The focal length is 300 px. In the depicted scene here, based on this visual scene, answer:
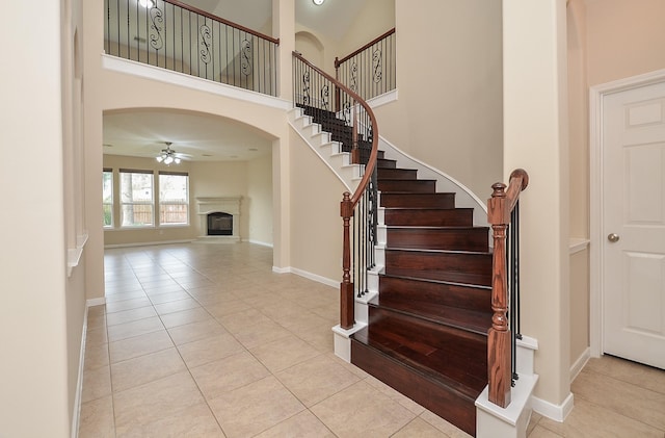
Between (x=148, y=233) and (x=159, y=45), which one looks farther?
(x=148, y=233)

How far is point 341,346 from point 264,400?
2.21 ft

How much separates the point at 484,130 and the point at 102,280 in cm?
470

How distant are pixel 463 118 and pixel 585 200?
1.69 meters

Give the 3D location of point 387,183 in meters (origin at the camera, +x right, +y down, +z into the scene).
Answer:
(0.67, -0.43, 3.61)

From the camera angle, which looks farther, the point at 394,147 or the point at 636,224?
the point at 394,147

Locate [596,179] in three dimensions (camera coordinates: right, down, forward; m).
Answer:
(2.00, -0.30, 2.23)

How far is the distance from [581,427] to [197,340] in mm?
2610

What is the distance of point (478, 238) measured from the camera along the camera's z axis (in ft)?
8.70

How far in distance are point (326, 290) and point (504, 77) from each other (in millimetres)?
2990

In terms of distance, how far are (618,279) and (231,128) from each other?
578 cm

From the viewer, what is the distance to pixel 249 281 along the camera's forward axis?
14.5 feet

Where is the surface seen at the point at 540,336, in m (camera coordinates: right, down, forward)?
(1.14, 0.64, 1.62)

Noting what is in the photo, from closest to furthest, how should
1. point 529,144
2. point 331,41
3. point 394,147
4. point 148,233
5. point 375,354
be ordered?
point 529,144 < point 375,354 < point 394,147 < point 331,41 < point 148,233

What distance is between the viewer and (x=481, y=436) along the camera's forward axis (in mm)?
1408

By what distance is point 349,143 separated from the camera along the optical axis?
457cm

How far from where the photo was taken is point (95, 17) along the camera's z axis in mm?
3344

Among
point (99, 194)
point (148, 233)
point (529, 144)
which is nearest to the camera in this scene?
point (529, 144)

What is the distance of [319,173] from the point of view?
419cm

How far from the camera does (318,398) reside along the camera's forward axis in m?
1.76

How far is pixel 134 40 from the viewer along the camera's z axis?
6.57m

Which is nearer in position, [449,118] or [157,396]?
[157,396]

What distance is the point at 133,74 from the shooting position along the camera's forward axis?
358 cm
